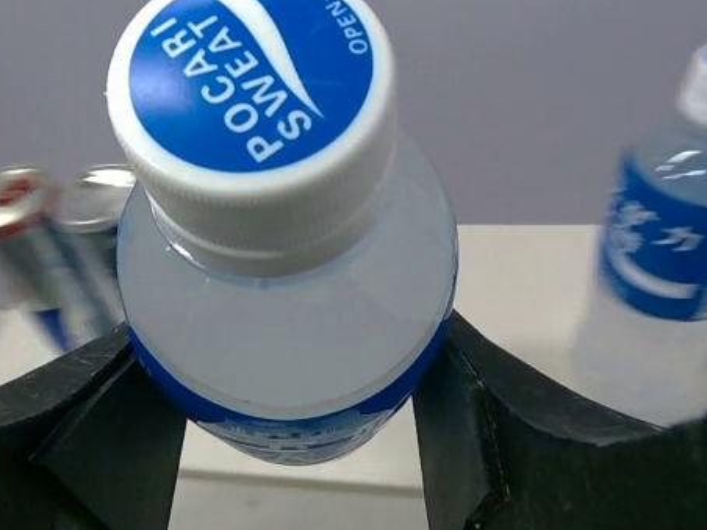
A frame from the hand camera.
**I need to know if the top board near 515,271 is closer than 30 centimeters to the camera.
A. No
B. Yes**
A.

**distance from camera to the surface at 537,194?
A. 31.9 centimeters
B. 66.2 centimeters
C. 15.3 centimeters
D. 137.5 centimeters**
B.

**So how far is the top board near 515,271 from the surface at 322,71?
A. 64.4 centimeters
B. 22.9 centimeters
C. 38.4 centimeters**
C.

**Check whether the surface at 441,235 lies at a greater depth than the surface at 473,141.
A. Yes
B. No**
B.

**How far from the camera would you say the surface at 430,449 is?
A. 5.2 centimeters
B. 24.9 centimeters
C. 11.3 centimeters
D. 54.5 centimeters**
C.

**Distance between the surface at 441,235 and the surface at 470,424 please
A. 5.5 centimeters
B. 10.0 centimeters
C. 18.0 centimeters
D. 3.1 centimeters**
D.

**closer to camera: the surface at 470,424 or the surface at 624,340?
A. the surface at 624,340
B. the surface at 470,424**
B.

**In this picture, how far from the camera is the surface at 322,71?
A. 11.2 centimeters
B. 6.5 centimeters
C. 3.8 centimeters**
B.

